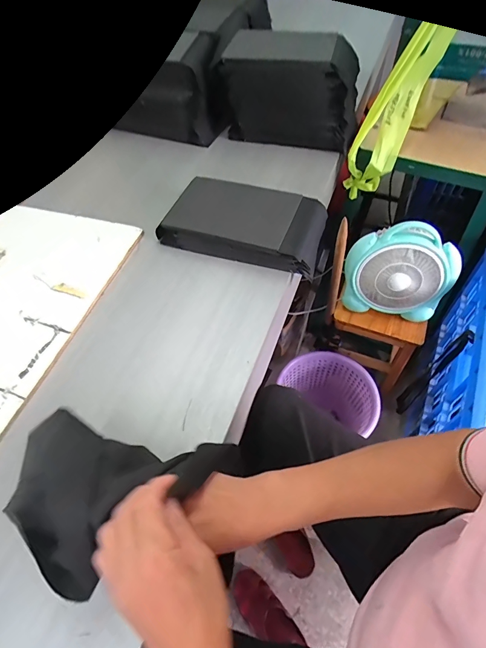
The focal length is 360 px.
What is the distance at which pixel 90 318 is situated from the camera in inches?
22.56

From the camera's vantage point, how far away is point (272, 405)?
56.9 centimetres

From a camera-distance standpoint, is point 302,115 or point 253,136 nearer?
point 302,115

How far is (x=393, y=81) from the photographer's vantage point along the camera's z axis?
747mm

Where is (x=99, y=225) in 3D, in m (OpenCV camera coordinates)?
(-0.276, -0.189, 0.693)

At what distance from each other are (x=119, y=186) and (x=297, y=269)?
1.745ft

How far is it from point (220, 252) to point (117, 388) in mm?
286

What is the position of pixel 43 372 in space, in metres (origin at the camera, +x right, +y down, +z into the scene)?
(-0.289, 0.070, 0.522)

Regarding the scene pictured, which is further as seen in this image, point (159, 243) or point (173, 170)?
point (173, 170)

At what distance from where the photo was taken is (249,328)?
1.846 ft

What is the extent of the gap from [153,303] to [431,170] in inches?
24.39

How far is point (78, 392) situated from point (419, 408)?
88.0cm

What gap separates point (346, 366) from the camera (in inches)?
40.06

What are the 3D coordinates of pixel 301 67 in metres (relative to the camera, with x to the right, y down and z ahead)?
(0.111, -0.486, 0.683)

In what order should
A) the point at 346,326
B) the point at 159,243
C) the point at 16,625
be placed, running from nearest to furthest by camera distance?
the point at 16,625 → the point at 159,243 → the point at 346,326

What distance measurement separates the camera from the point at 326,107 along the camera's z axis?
739mm

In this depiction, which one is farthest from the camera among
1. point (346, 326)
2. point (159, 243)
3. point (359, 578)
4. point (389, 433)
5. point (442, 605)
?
point (389, 433)

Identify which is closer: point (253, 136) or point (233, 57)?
point (233, 57)

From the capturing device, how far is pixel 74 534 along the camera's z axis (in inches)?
12.03

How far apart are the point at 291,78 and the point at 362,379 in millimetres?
734

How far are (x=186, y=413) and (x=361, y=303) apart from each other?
584mm

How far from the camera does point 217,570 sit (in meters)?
0.28

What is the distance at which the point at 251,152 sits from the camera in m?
0.83
